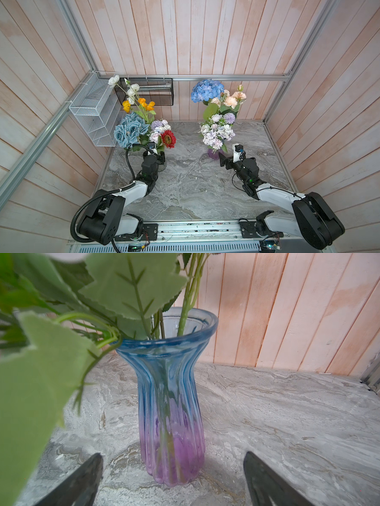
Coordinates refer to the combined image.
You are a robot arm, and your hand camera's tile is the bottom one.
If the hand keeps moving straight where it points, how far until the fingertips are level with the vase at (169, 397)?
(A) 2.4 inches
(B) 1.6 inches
A
